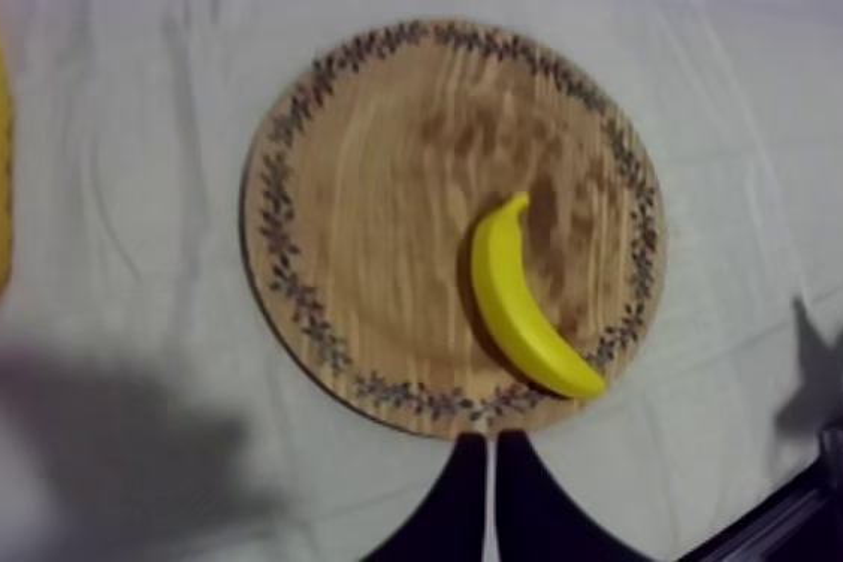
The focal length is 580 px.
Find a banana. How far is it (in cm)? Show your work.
Position in the image: (525, 307)
Edges: (484, 215), (559, 395)
Apparent size = sqrt((559 - 484)^2 + (395 - 215)^2) = 195 px
Actual size: about 14.0 cm
Depth = focal length * actual size / apparent size = 580 * 14.0 / 195 = 41.6 cm
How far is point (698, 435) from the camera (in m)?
0.47
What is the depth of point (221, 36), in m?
0.37
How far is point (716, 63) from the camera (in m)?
0.54
